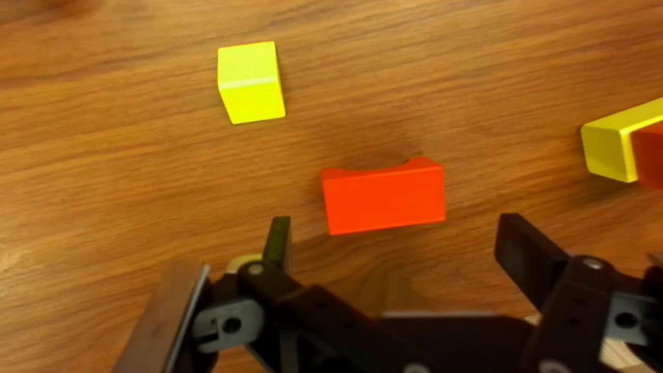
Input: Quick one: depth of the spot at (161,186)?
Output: It's about 0.217 m away.
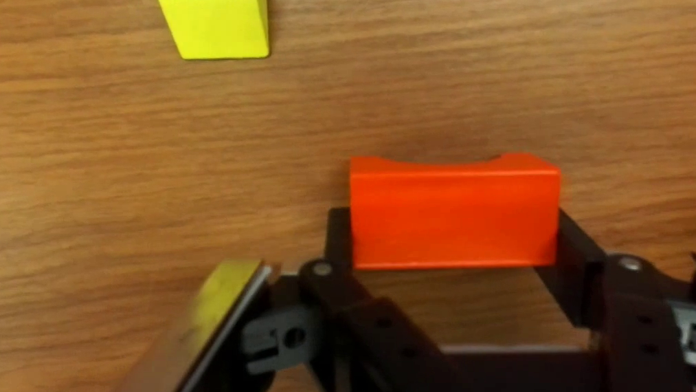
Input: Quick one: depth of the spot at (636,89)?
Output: It's about 0.173 m away.
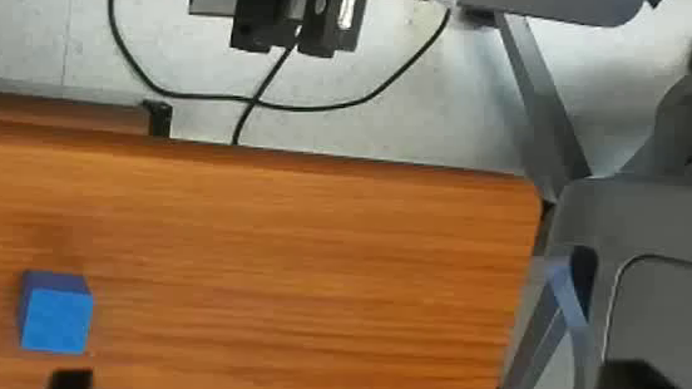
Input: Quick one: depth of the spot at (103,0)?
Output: It's about 1.177 m away.
